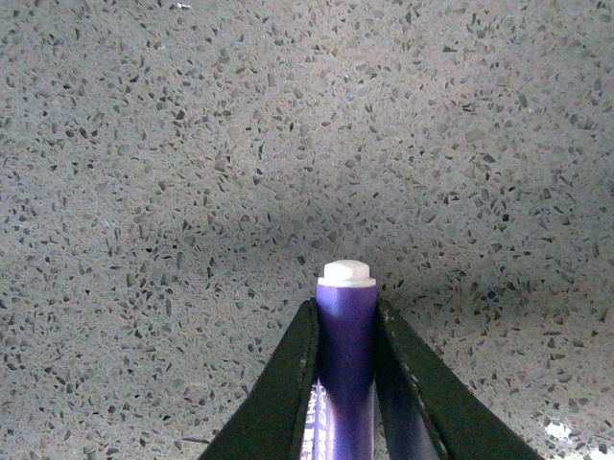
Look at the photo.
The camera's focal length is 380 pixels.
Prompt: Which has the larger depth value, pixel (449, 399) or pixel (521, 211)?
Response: pixel (521, 211)

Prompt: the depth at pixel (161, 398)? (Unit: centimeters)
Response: ~11.3 cm

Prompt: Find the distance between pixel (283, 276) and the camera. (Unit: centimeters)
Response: ~10.8 cm

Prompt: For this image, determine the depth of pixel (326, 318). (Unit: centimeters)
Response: ~9.5 cm

